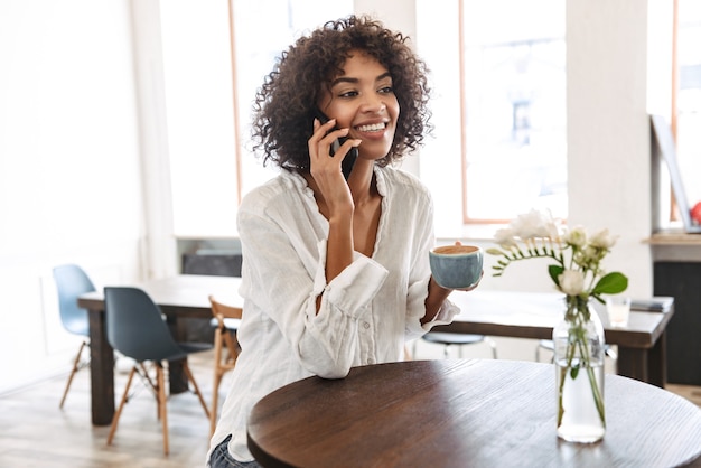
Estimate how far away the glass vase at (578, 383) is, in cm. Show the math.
Endpoints: (589, 304), (595, 443)
Actual size: about 21.2 cm
Apparent size = sqrt((595 - 589)^2 + (443 - 304)^2) = 139 px
Focal length: about 810 px
Distance from the camera = focal length * actual size / apparent size = 810 * 21.2 / 139 = 123.5 cm
